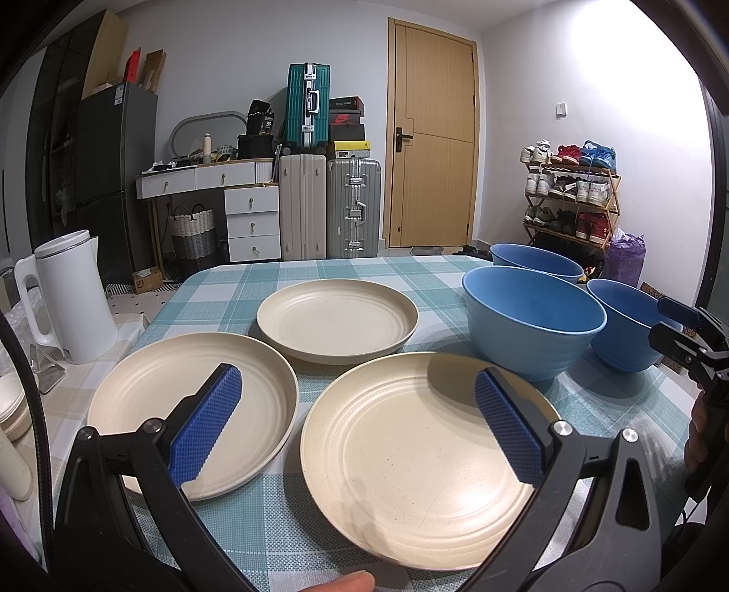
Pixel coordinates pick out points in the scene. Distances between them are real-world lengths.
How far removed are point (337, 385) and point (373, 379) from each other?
4.3 cm

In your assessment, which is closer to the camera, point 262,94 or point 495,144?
point 262,94

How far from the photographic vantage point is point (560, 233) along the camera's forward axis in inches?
64.68

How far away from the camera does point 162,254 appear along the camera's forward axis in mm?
2169

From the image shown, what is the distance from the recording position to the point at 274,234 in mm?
2067

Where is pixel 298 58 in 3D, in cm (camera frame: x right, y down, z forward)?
(-58.7, -223.8, 204.0)

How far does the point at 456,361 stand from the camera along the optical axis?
28.2 cm

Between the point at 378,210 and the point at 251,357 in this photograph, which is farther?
the point at 378,210

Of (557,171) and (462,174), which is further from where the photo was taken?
(462,174)

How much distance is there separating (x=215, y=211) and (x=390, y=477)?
8.059 feet

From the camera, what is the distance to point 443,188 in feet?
9.755

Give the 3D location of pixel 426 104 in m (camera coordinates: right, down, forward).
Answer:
(0.761, -1.985, 2.556)

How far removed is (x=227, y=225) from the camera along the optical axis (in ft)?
6.463

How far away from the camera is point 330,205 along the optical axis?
207.8 centimetres

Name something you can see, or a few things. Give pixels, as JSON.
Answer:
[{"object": "table", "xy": [274, 283]}]

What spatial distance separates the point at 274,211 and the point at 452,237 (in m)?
2.156

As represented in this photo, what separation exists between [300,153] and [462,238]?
87.79 inches

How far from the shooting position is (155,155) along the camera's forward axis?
200.4 centimetres
